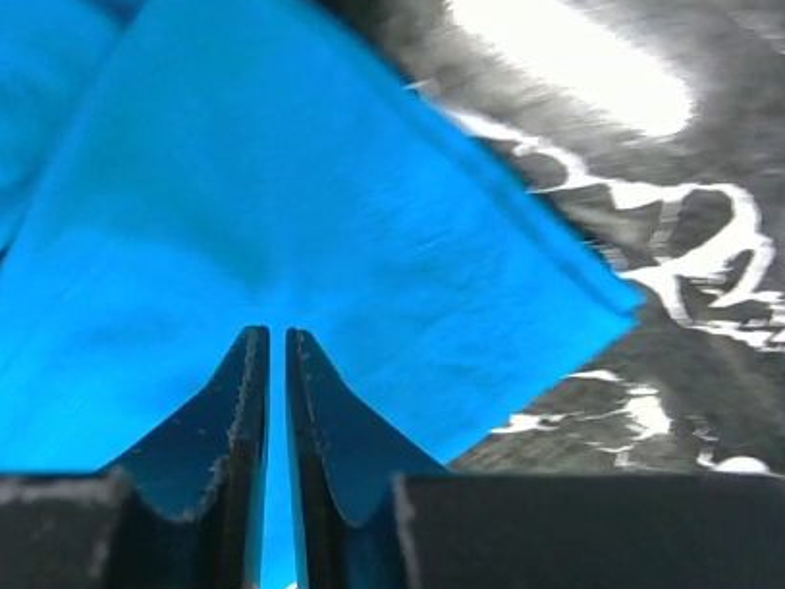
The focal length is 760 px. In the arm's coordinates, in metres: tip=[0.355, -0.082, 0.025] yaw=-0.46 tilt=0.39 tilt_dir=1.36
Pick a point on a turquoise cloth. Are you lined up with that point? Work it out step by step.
Turquoise cloth: pixel (276, 184)
Going straight down, the gripper lands at: (278, 324)
Gap right in the image ≈ 0.000 m
Gap up in the image ≈ 0.030 m
Image right, in the arm's axes = (cos(yaw), sin(yaw)) = (cos(-0.46), sin(-0.46)) = (0.896, -0.444)
Image up, in the arm's axes = (-sin(yaw), cos(yaw)) = (0.444, 0.896)
Move = gap right · image right + gap up · image up = 0.000 · (0.896, -0.444) + 0.030 · (0.444, 0.896) = (0.013, 0.027) m
New position = tip + move = (0.355, -0.082) + (0.013, 0.027) = (0.368, -0.055) m
Distance to move = √(0.013² + 0.027²) = 0.030 m
Lined up (within 0.02 m)? 0.030 ≥ 0.02, so no
